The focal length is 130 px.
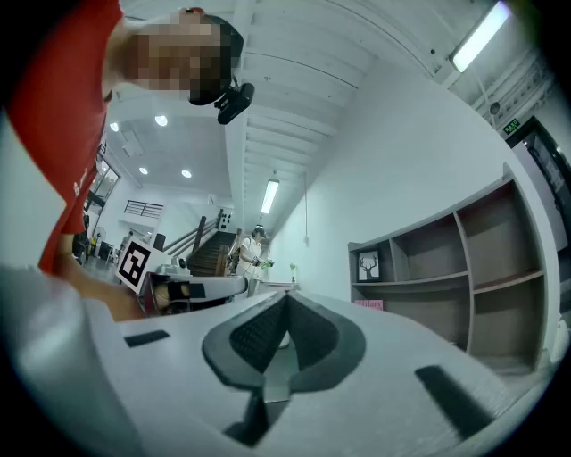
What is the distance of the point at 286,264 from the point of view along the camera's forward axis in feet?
8.27

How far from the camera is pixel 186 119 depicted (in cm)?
170.2

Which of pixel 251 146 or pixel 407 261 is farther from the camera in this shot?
pixel 251 146

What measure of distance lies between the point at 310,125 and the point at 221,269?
254.0 centimetres

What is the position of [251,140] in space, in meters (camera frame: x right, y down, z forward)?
(-0.552, -1.305, 1.840)

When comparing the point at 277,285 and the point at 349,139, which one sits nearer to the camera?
the point at 349,139

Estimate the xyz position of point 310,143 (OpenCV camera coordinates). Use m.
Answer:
(0.347, -1.242, 1.841)

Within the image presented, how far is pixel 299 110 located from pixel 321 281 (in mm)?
2006

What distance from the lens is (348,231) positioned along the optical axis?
1.08 meters

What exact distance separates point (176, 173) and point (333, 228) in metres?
4.03

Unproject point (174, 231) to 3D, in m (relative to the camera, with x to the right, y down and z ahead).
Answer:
(-3.005, 0.168, 2.986)

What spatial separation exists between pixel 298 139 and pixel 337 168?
87.6 cm

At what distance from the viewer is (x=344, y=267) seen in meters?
1.04

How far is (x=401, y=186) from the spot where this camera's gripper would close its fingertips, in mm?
907

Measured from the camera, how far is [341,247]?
1.14 m

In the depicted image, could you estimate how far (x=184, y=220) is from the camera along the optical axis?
11.293ft

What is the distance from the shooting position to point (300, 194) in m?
2.45

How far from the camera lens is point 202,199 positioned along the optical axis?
3.96 metres

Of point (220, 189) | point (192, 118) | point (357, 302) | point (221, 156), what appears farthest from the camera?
point (220, 189)

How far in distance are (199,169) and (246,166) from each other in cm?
152.9

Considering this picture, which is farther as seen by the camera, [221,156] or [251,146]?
[221,156]

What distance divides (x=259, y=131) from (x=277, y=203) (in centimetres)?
176.9

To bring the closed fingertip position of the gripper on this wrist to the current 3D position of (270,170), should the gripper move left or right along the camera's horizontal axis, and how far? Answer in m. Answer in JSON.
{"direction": "left", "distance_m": 0.297}

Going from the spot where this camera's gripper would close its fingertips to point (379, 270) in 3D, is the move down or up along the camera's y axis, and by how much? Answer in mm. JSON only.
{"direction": "down", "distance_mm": 207}

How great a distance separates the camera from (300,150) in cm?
198.1

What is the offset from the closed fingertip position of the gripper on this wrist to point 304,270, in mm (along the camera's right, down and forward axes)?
(247, 569, 1669)

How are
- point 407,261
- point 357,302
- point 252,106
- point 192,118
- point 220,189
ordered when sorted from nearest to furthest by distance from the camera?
point 407,261, point 357,302, point 252,106, point 192,118, point 220,189
